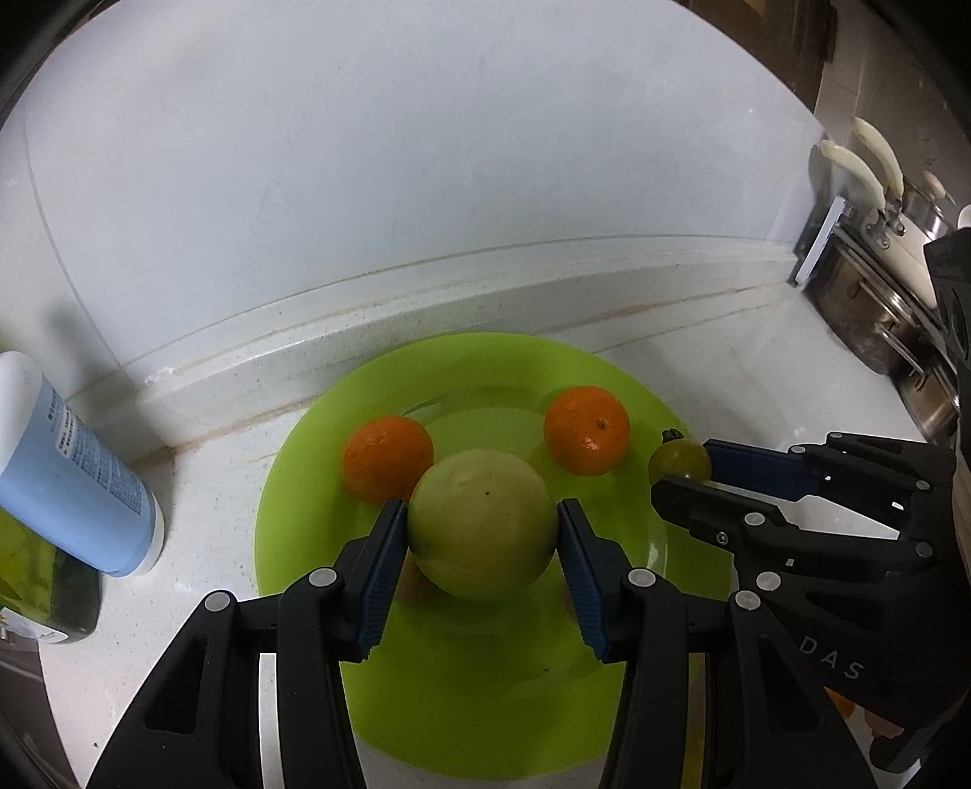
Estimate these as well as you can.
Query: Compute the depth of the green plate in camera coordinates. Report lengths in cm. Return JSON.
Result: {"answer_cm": 11.4}
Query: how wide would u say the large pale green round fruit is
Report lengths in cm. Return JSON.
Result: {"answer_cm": 4.4}
